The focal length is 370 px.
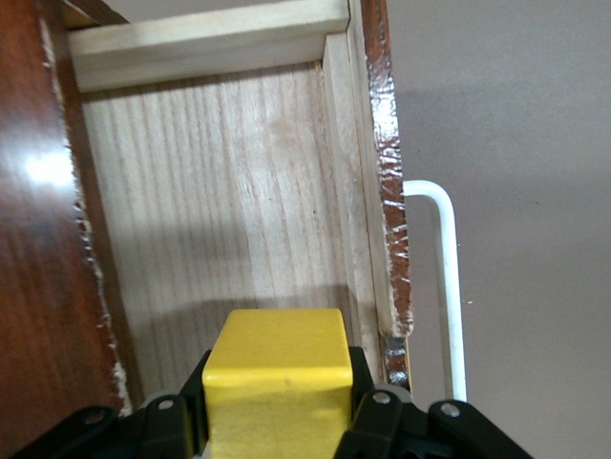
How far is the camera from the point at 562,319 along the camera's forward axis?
0.336 metres

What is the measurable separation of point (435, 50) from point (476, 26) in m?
0.038

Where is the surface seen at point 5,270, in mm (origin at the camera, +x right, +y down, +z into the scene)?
(-106, 14, 128)

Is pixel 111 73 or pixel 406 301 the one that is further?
pixel 111 73

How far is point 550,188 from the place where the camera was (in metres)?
0.319

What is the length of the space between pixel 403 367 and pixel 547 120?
267mm

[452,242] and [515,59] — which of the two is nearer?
[452,242]

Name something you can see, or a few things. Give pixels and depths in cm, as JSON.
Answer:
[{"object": "yellow block", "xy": [276, 378], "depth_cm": 12.2}]

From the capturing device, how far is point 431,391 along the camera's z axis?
1.155 feet

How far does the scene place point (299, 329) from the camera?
150 millimetres

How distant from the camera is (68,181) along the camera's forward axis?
0.124 metres

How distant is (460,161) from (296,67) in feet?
0.612

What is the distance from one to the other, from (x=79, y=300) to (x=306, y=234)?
0.381 ft

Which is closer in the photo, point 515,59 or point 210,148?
point 210,148

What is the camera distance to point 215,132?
0.202m

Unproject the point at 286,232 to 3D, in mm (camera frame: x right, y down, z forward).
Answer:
(-12, 1, 211)

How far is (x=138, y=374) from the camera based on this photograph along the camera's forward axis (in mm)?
147

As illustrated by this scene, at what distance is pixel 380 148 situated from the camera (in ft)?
0.447
